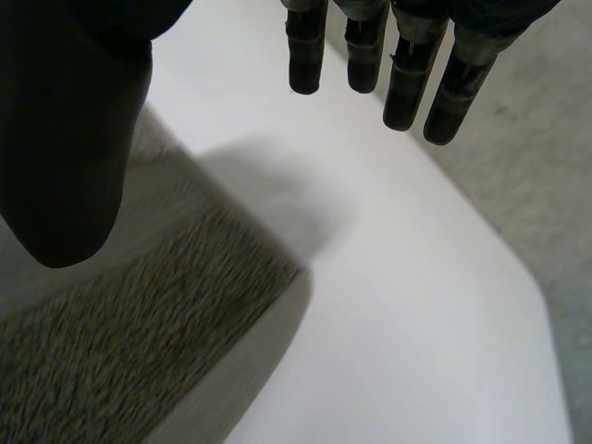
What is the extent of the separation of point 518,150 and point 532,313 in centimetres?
20.7

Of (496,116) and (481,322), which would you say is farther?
(496,116)

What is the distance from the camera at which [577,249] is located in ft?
1.593

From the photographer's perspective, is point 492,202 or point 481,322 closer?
point 481,322

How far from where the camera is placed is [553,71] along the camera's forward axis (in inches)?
16.74

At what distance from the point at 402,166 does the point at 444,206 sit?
0.074 meters

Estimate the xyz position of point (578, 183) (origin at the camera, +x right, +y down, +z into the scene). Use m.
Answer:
(0.362, -0.045, 0.456)

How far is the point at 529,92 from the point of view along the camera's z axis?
17.46 inches

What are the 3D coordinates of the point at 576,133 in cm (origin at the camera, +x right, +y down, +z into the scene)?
(34.5, -10.4, 43.8)

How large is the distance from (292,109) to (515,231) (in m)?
0.368

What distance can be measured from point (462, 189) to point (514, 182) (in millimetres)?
66

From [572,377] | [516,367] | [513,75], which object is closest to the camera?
[516,367]

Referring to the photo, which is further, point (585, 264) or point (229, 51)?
point (585, 264)

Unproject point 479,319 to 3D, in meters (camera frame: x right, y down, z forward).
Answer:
(0.185, 0.100, 0.358)

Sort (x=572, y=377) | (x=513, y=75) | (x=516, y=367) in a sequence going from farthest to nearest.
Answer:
(x=572, y=377), (x=513, y=75), (x=516, y=367)

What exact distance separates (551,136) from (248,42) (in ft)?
1.267

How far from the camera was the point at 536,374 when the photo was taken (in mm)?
370

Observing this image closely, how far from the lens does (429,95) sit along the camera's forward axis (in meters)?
0.497

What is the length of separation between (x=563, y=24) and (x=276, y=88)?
1.093 ft

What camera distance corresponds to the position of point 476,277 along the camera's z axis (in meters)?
0.402

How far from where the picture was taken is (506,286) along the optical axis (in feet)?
1.447

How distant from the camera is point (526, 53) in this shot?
0.430m

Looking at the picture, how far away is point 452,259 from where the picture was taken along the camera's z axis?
15.39 inches
